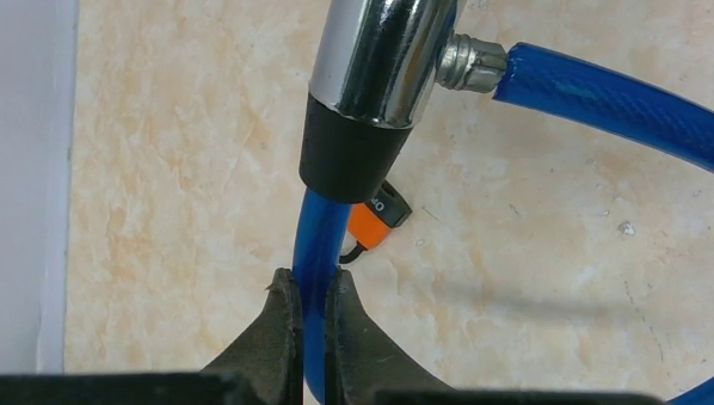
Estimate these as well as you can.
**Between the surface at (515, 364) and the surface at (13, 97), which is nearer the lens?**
surface at (515, 364)

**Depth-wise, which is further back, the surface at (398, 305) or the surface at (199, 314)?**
surface at (199, 314)

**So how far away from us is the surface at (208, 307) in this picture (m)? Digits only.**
0.463

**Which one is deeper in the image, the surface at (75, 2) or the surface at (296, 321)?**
surface at (75, 2)

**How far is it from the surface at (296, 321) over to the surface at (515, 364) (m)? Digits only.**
0.283

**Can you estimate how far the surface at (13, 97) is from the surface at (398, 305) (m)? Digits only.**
0.459

